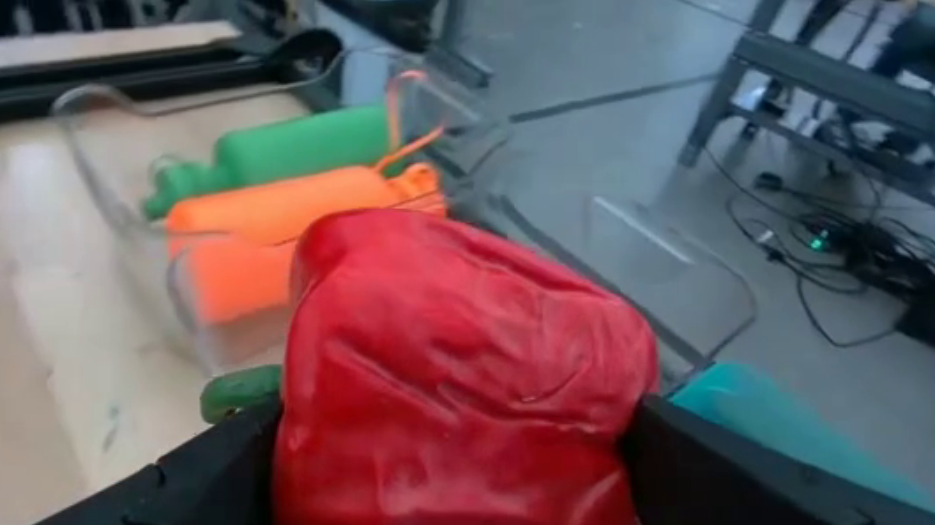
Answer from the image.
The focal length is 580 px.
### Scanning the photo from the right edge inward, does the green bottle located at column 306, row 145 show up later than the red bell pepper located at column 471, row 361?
yes

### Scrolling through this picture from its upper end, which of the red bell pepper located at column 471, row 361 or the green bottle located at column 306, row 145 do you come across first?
the green bottle

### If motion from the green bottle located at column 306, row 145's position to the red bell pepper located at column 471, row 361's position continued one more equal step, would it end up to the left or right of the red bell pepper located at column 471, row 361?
right

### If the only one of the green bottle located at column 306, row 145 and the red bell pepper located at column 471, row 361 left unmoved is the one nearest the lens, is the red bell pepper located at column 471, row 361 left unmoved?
yes

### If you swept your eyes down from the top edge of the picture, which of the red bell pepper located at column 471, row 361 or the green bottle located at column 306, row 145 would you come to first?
the green bottle

